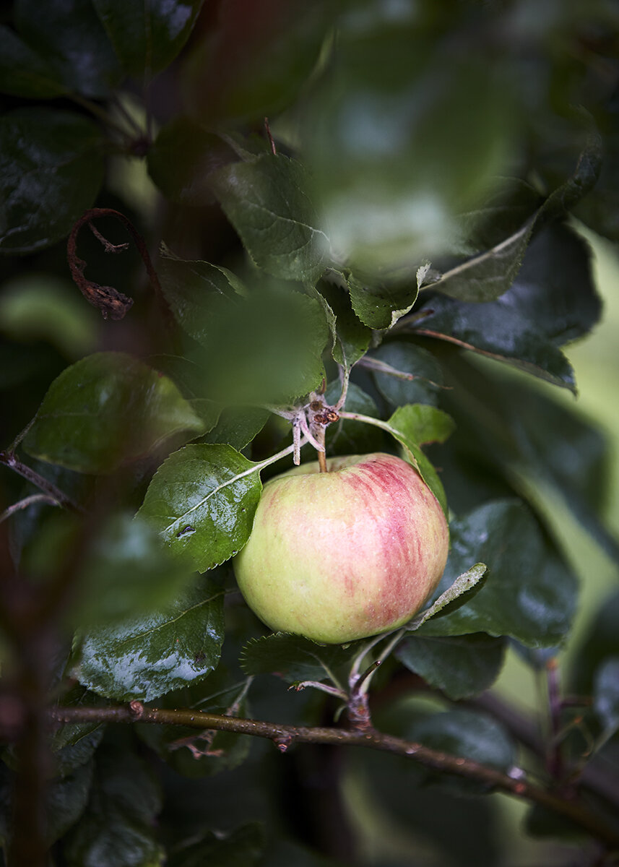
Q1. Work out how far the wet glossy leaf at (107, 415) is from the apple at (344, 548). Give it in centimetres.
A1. 8.5

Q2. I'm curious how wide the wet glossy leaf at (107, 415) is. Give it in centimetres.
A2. 3.5

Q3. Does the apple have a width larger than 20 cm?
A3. No

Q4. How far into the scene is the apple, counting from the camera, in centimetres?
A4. 31.8

